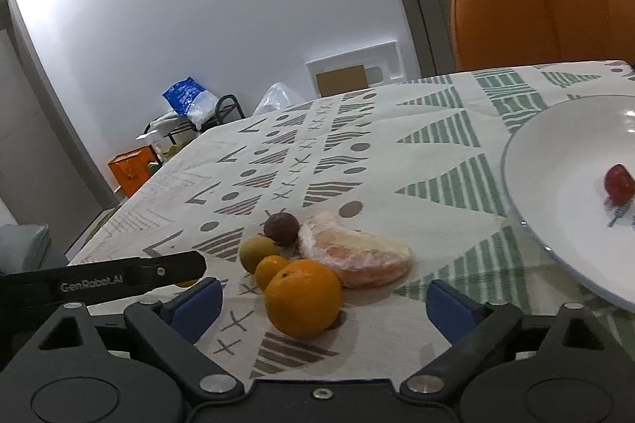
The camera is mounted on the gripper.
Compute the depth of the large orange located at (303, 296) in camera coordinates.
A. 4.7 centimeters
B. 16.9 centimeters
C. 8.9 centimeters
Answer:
B. 16.9 centimeters
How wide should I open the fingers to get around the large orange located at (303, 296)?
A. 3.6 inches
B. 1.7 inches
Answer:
B. 1.7 inches
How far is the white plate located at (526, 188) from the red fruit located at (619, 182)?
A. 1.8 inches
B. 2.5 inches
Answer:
B. 2.5 inches
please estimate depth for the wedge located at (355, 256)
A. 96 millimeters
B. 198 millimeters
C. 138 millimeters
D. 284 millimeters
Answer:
B. 198 millimeters
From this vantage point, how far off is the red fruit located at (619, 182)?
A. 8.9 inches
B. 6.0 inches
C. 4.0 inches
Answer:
B. 6.0 inches
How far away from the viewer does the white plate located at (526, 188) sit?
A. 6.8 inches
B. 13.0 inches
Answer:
A. 6.8 inches
